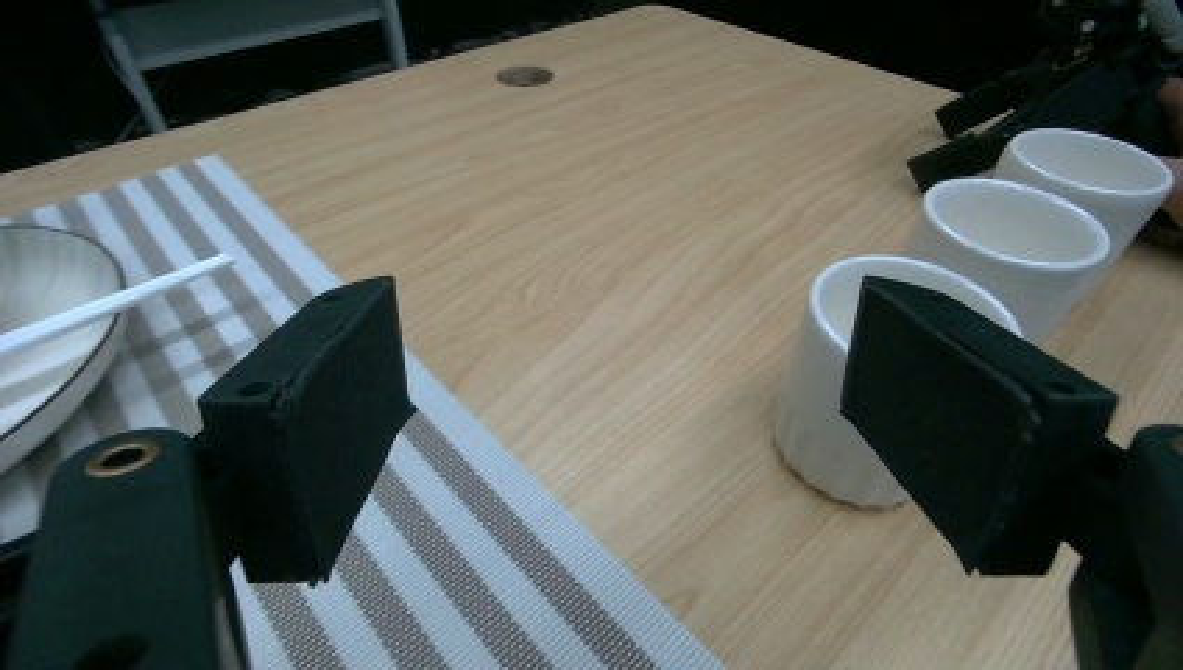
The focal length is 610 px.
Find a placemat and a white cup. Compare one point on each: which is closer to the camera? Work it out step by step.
Placemat: pixel (475, 584), depth ≈ 19.6 cm
White cup: pixel (1000, 230), depth ≈ 25.4 cm
Comparison: 19.6 < 25.4
Answer: placemat
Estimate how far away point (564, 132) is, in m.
0.437
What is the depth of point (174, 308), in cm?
29.3
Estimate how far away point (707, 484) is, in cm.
22.4
